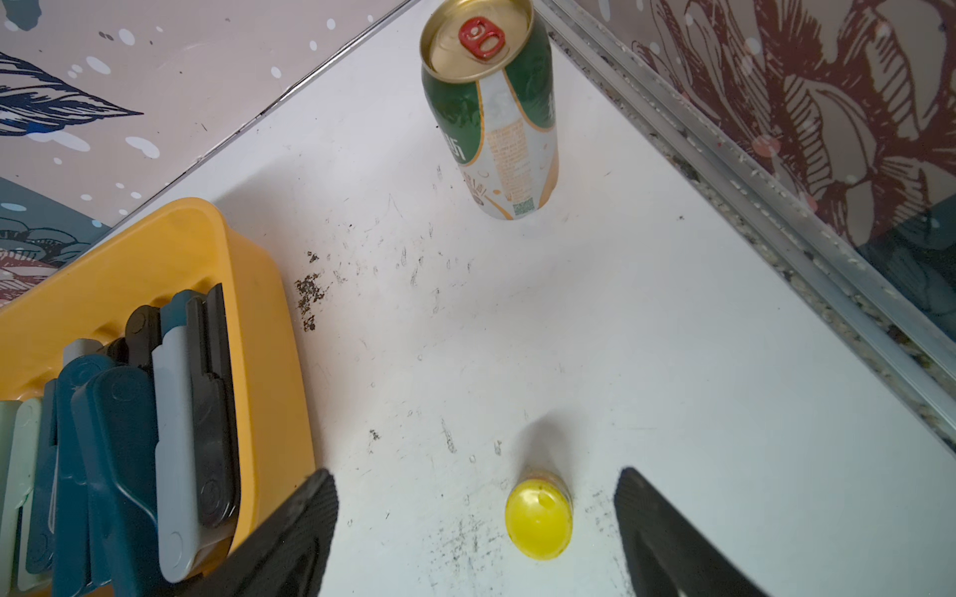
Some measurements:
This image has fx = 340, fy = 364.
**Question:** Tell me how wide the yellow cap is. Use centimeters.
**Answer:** 3.2 centimeters

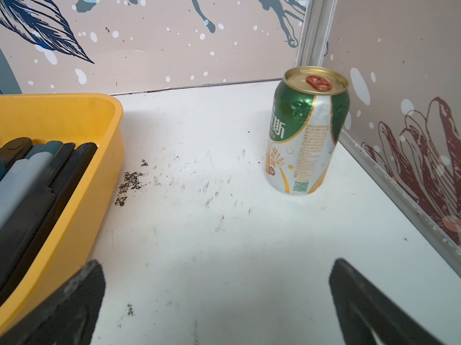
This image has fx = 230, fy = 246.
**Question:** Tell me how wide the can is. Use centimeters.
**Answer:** 5.9 centimeters

